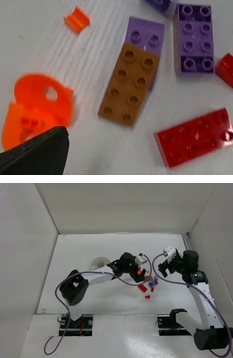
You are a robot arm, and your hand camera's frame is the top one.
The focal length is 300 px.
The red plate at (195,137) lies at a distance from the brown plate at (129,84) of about 6.9 cm.
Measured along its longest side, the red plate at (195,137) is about 6.5 cm.
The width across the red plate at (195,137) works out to 3.0 cm.
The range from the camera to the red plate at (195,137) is 24.8 cm.
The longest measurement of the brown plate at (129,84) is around 6.2 cm.
